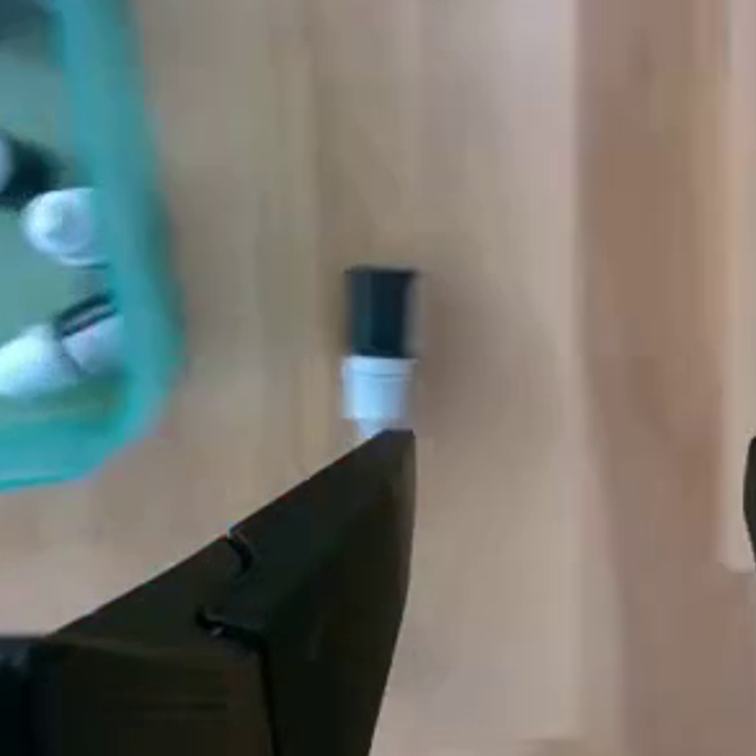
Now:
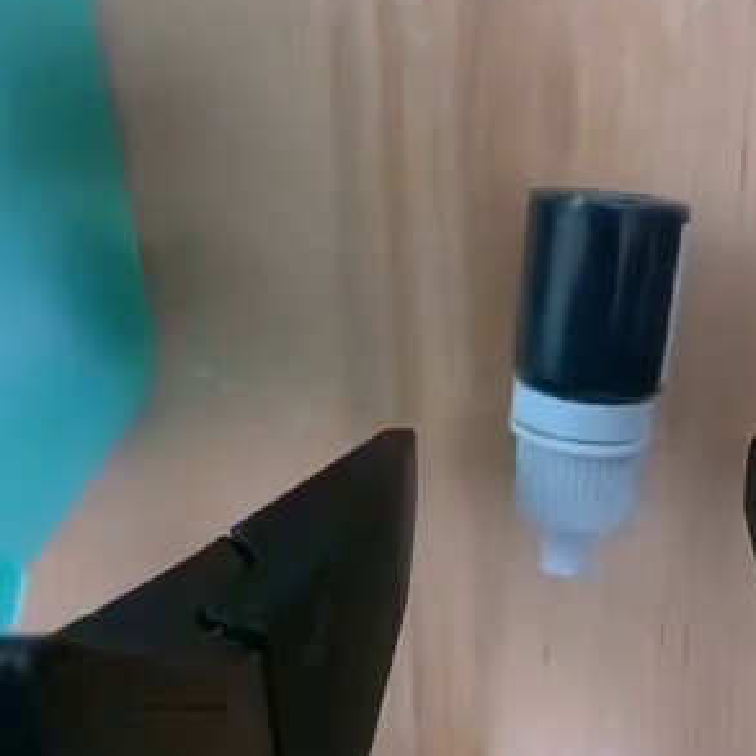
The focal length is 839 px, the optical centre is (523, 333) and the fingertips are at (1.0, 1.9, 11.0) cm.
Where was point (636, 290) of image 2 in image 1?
[393, 302]
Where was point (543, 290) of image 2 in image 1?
[357, 310]
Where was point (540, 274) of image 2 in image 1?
[355, 303]
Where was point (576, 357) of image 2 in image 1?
[367, 330]
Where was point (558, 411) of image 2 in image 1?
[365, 363]
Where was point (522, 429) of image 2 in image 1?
[345, 366]
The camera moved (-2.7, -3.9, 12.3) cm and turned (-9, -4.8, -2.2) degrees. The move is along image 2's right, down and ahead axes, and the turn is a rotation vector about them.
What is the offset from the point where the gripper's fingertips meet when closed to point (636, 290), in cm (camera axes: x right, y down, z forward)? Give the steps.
In image 1: (393, 302)
Lens distortion: small
Corrected for the turn = (393, 302) rotated by (9, 4.8, 2.2) degrees = (466, 165)
Parallax in x = 466 − 636 = -170 px
Pixels from centre = 466 − 523 = -57 px
Depth = (focal length × move right − pixels from centre × move ahead) ÷ parallax = (839 × (-2.7) − (-57) × 12.3) ÷ (-170) = (-2265.3 − (-701.1)) ÷ (-170) = -1564.2 ÷ (-170) = 9.2 cm
Right of the camera = (x − centre x) × depth ÷ focal length = (636 − 523) × 9.2 ÷ 839 = 1.2 cm
Down from the camera = (y − centre y) × depth ÷ focal length = (290 − 333) × 9.2 ÷ 839 = -0.5 cm
From the fingertips = (right, down, depth) − fingertips = (1.2, -0.5, 9.2) − (1.0, 1.9, 11.0) = (0.2, -2.4, -1.8) cm
Would closing now pinch that exact spot? no
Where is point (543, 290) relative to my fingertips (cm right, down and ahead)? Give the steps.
In image 1: (357, 310)
Lens distortion: small
Corrected for the turn = (357, 310) rotated by (9, 4.8, 2.2) degrees = (430, 172)
Parallax in y = 172 − 290 = -118 px
Pixels from centre = 172 − 333 = -161 px
Depth = (focal length × move down − pixels from centre × move ahead) ÷ parallax = (839 × (-3.9) − (-161) × 12.3) ÷ (-118) = (-3272.1 − (-1980.3)) ÷ (-118) = -1291.8 ÷ (-118) = 10.9 cm
Right of the camera = (x − centre x) × depth ÷ focal length = (543 − 523) × 10.9 ÷ 839 = 0.3 cm
Down from the camera = (y − centre y) × depth ÷ focal length = (290 − 333) × 10.9 ÷ 839 = -0.6 cm
From the fingertips = (right, down, depth) − fingertips = (0.3, -0.6, 10.9) − (1.0, 1.9, 11.0) = (-0.7, -2.5, -0.1) cm
Would closing now pinch that exact spot? no
